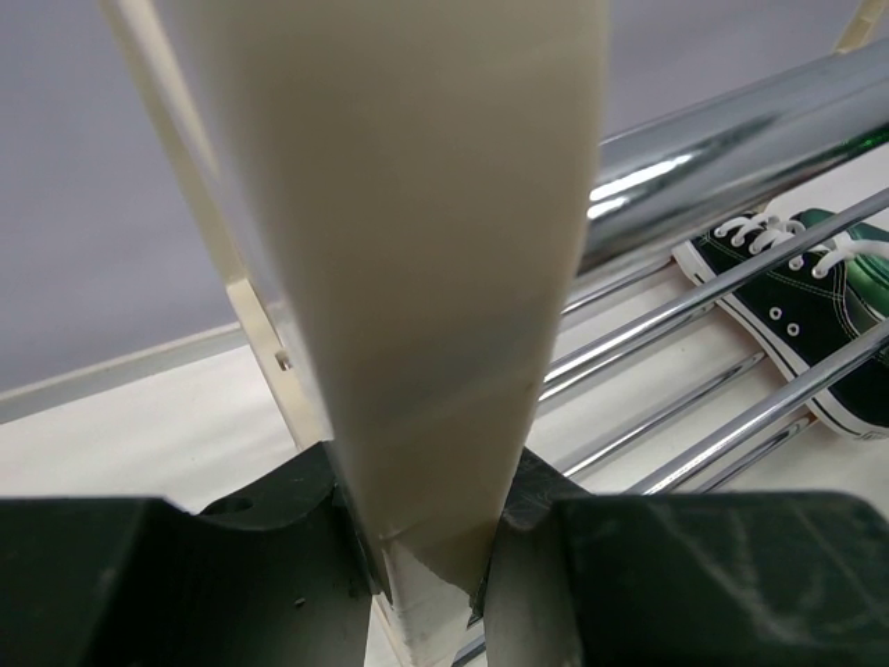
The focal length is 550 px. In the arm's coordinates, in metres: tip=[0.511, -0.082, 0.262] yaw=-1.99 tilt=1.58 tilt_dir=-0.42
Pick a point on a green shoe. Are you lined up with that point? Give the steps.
Green shoe: pixel (868, 271)
Spot straight below the gripper: (436, 615)
Gap right in the picture ≈ 0.296 m
Gap up in the picture ≈ 0.189 m
Picture right, in the arm's axes = (cos(yaw), sin(yaw)) = (cos(-1.99), sin(-1.99)) = (-0.407, -0.913)
Picture up, in the arm's axes = (-sin(yaw), cos(yaw)) = (0.913, -0.407)
Move = gap right × picture right + gap up × picture up = 0.296 × (-0.407, -0.913) + 0.189 × (0.913, -0.407) = (0.052, -0.347) m
Goal = tip + move = (0.511, -0.082) + (0.052, -0.347) = (0.563, -0.429) m
Distance to move = √(0.052² + (-0.347)²) = 0.351 m
Lined up (within 0.02 m)? 0.351 ≥ 0.02, so no
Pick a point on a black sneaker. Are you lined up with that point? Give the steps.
Black sneaker: pixel (800, 309)
Spot straight below the gripper: (436, 615)
Gap right in the picture ≈ 0.265 m
Gap up in the picture ≈ 0.186 m
Picture right, in the arm's axes = (cos(yaw), sin(yaw)) = (cos(-1.99), sin(-1.99)) = (-0.407, -0.913)
Picture up, in the arm's axes = (-sin(yaw), cos(yaw)) = (0.913, -0.407)
Move = gap right × picture right + gap up × picture up = 0.265 × (-0.407, -0.913) + 0.186 × (0.913, -0.407) = (0.062, -0.318) m
Goal = tip + move = (0.511, -0.082) + (0.062, -0.318) = (0.573, -0.400) m
Distance to move = √(0.062² + (-0.318)²) = 0.324 m
Lined up (within 0.02 m)? 0.324 ≥ 0.02, so no
